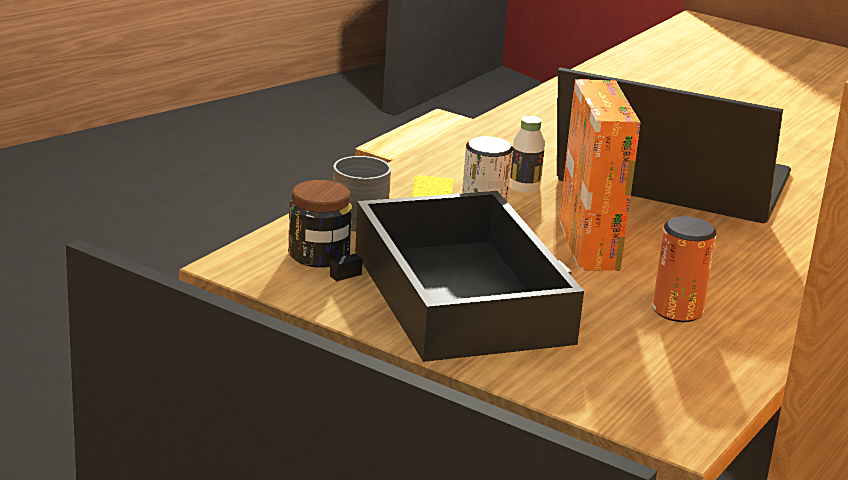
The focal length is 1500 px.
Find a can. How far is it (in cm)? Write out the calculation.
Position in the image: (684, 269)
Endpoints: (675, 321), (692, 217)
Size in pixels = √((692 − 675)² + (321 − 217)²) = 105 px
Real size ≈ 13.4 cm
Distance = focal length × real size / size in pixels = 1500 × 13.4 / 105 = 191.4 cm
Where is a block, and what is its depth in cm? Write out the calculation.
Position in the image: (346, 267)
Endpoints: (330, 271), (361, 263)
Size in pixels = √((361 − 330)² + (271 − 263)²) = 32 px
Real size ≈ 4.3 cm
Distance = focal length × real size / size in pixels = 1500 × 4.3 / 32 = 201.6 cm
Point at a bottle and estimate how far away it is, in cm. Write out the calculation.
Position in the image: (527, 156)
Endpoints: (525, 192), (531, 116)
Size in pixels = √((531 − 525)² + (192 − 116)²) = 76 px
Real size ≈ 11.6 cm
Distance = focal length × real size / size in pixels = 1500 × 11.6 / 76 = 228.9 cm
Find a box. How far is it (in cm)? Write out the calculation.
Position in the image: (598, 174)
Endpoints: (588, 269), (610, 80)
Size in pixels = √((610 − 588)² + (269 − 80)²) = 190 px
Real size ≈ 26.2 cm
Distance = focal length × real size / size in pixels = 1500 × 26.2 / 190 = 206.8 cm
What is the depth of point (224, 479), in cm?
176.1
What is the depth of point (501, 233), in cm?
203.6
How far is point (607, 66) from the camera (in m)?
2.806
